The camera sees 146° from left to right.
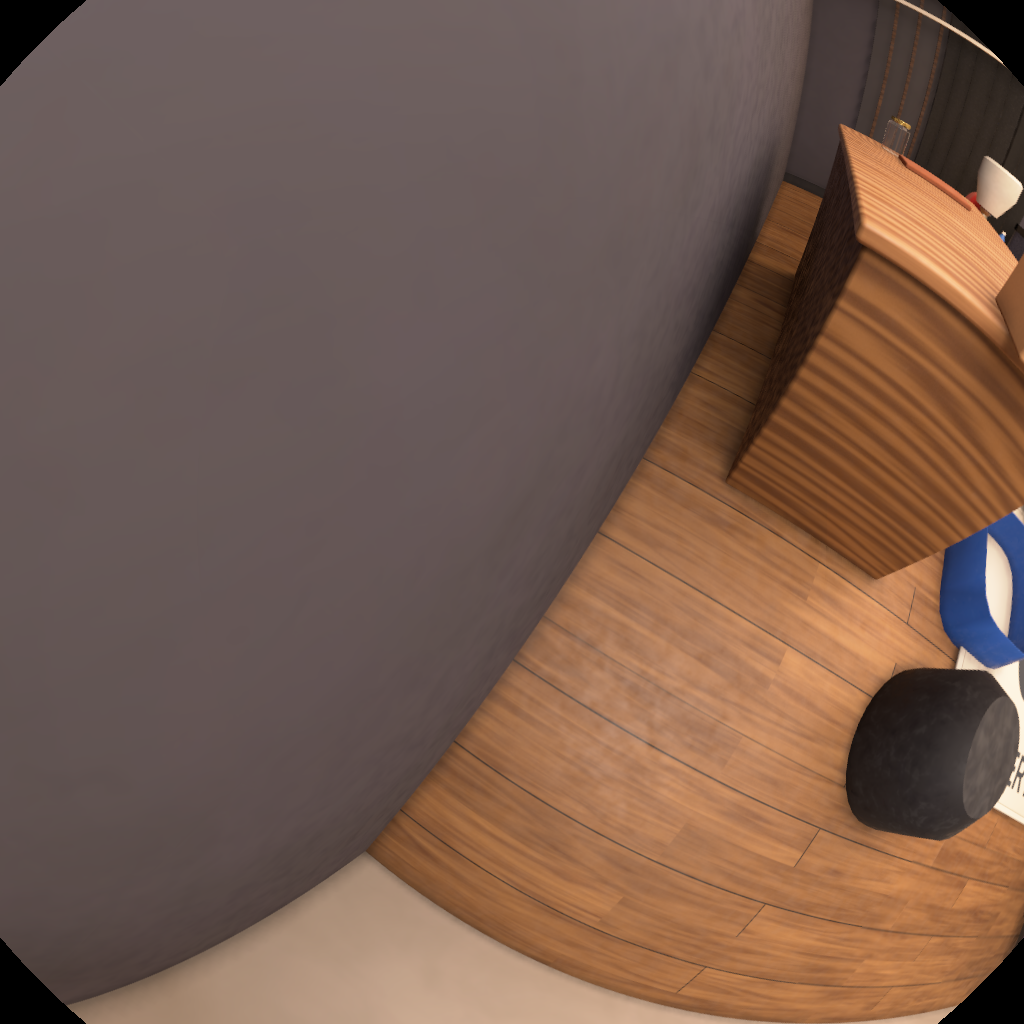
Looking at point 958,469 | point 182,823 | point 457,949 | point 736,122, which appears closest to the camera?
point 182,823

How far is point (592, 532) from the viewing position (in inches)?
40.05

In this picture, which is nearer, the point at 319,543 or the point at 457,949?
the point at 319,543

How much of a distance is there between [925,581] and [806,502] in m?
0.68

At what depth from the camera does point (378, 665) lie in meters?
0.32

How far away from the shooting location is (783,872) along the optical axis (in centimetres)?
62.2

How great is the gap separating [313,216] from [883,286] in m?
0.74

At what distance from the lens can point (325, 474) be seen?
172 millimetres

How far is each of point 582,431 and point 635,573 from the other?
2.194 feet

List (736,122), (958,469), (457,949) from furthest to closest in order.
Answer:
(457,949)
(958,469)
(736,122)

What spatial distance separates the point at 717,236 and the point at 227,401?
0.94m

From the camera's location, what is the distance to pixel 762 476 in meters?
0.96

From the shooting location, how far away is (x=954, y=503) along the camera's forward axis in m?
0.50

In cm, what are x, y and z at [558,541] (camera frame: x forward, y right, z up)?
(69.9, 8.2, -5.2)

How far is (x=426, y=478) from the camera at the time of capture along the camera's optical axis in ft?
0.81

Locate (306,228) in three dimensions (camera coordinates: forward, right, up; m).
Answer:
(0.099, -0.069, 0.095)

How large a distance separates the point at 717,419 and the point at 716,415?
16mm

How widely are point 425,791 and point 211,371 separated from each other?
1140 mm

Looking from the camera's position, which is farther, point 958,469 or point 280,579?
point 958,469

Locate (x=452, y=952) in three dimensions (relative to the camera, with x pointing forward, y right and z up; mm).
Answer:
(563, -151, -1118)

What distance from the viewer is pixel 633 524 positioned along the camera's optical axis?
1.10 metres

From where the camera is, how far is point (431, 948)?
55.1 centimetres
